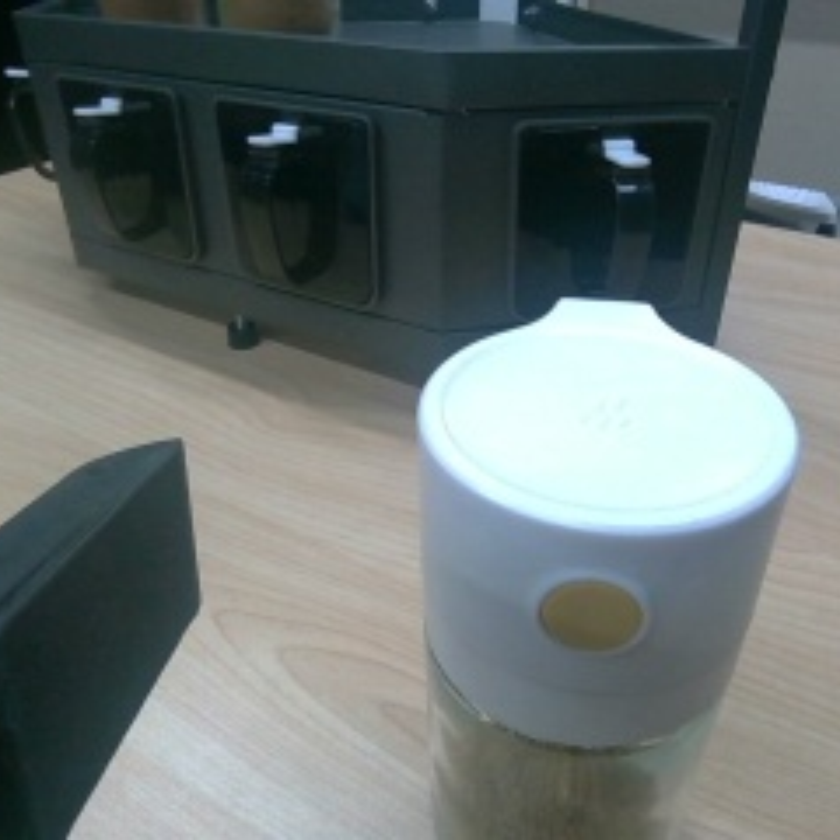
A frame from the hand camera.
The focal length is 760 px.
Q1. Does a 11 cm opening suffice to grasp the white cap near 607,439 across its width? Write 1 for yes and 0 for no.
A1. 1

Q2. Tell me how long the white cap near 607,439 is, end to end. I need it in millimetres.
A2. Roughly 79 mm.

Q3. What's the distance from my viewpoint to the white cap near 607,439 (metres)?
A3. Roughly 0.113 m.

